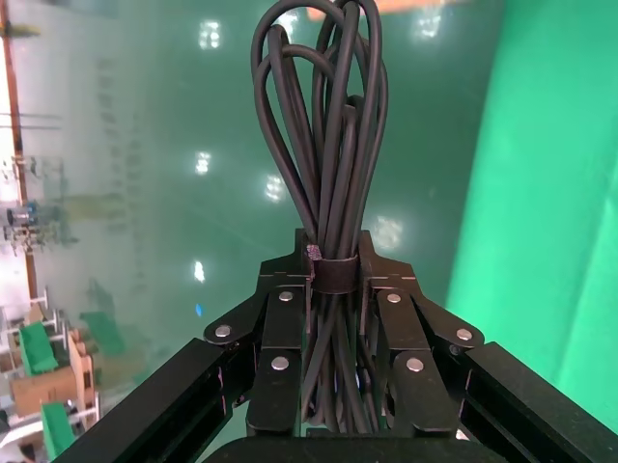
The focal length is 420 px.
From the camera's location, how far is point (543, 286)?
0.34m

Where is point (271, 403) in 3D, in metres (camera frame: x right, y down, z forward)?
(-0.007, 0.034, 0.083)

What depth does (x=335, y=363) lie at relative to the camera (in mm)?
151

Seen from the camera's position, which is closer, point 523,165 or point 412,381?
point 412,381

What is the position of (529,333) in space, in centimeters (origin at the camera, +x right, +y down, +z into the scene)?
(18.5, 8.6, 34.9)

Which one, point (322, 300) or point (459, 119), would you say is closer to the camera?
point (322, 300)

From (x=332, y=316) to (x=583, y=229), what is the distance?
25.6 centimetres

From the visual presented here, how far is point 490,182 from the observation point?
1.184 ft

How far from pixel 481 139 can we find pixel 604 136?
9.2 centimetres

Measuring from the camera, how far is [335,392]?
0.506 feet

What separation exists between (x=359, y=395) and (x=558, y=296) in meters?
0.25

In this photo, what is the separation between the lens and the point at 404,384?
0.290 feet

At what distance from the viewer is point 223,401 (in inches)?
4.07

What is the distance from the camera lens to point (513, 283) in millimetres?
355

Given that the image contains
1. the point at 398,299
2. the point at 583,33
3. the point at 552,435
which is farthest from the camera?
the point at 583,33

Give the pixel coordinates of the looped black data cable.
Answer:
(329, 126)

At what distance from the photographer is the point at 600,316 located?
30.8cm
